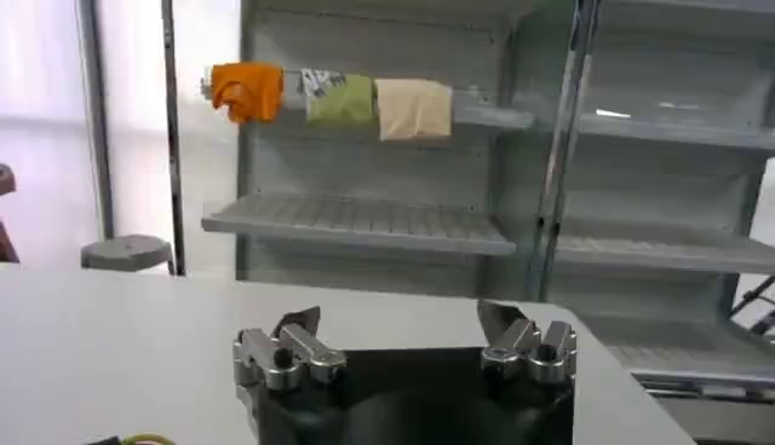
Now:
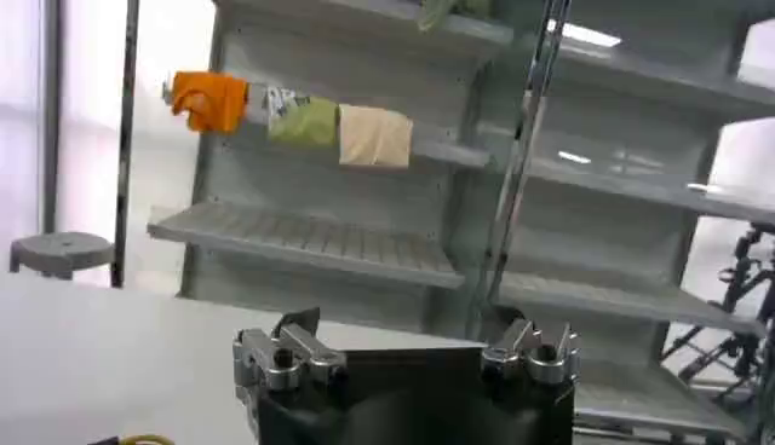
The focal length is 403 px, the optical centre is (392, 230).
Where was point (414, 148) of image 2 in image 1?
[455, 115]
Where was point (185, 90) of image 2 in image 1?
[223, 82]
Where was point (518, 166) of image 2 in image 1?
[567, 124]
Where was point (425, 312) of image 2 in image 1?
[479, 279]
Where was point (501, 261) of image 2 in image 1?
[555, 225]
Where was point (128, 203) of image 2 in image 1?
[182, 201]
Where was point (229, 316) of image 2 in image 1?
[298, 295]
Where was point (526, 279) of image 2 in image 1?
[581, 242]
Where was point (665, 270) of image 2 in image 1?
[731, 220]
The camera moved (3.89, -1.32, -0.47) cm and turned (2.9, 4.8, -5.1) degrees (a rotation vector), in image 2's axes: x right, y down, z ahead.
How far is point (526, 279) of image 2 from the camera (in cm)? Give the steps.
Same point in image 1: (581, 242)
Lens distortion: small
Corrected for the turn = (581, 242) rotated by (-2.9, -4.8, 5.1) degrees = (539, 276)
Disparity in x = 539 - 526 = 13 px
Pixels from centre = 539 - 392 = 147 px
Depth = (focal length · move right - pixels from centre · move ahead) / disparity = (403 · 3.89 - 147 · (-0.47)) / 13 = (1567.67 - (-69.09)) / 13 = 1636.76 / 13 = 125.9 cm
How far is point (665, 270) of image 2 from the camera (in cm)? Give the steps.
Same point in image 1: (731, 220)
Lens distortion: small
Corrected for the turn = (731, 220) rotated by (-2.9, -4.8, 5.1) degrees = (676, 267)
Disparity in x = 676 - 665 = 11 px
Pixels from centre = 676 - 392 = 284 px
Depth = (focal length · move right - pixels from centre · move ahead) / disparity = (403 · 3.89 - 284 · (-0.47)) / 11 = (1567.67 - (-133.48)) / 11 = 1701.15 / 11 = 154.7 cm
